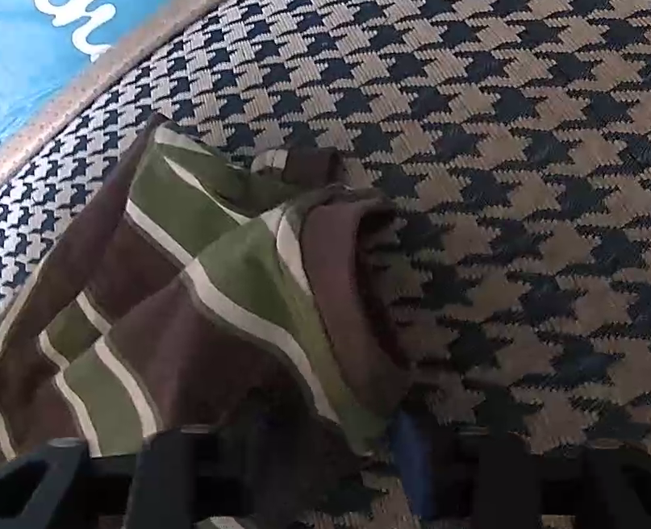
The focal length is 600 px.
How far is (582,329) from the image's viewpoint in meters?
0.149

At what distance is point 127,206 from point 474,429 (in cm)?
15.3

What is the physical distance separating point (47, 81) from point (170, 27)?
0.102m

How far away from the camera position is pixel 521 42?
0.666 ft

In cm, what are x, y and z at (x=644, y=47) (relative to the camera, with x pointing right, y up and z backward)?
(10.9, 7.4, -17.6)

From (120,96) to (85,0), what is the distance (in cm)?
8.0

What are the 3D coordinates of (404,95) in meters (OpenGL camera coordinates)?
(0.030, 0.063, -0.219)

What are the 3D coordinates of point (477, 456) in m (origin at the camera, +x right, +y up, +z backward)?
(0.024, -0.030, -0.088)

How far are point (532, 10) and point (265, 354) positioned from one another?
0.535ft

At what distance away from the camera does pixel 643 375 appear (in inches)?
5.33

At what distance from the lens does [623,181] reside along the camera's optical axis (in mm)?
162

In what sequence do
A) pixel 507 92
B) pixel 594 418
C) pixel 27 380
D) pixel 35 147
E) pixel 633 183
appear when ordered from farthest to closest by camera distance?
pixel 35 147 > pixel 27 380 > pixel 507 92 > pixel 633 183 > pixel 594 418

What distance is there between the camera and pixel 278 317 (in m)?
0.151

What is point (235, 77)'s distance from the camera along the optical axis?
0.277 metres

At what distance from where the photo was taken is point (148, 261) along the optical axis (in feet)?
0.709

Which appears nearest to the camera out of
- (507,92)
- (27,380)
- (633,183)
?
(633,183)

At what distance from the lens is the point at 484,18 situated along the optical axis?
0.711 feet

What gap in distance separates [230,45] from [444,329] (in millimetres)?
199

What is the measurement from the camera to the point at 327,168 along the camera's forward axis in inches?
8.57

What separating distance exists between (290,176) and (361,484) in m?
0.118

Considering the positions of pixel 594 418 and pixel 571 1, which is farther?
pixel 571 1

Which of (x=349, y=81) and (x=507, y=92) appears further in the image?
(x=349, y=81)
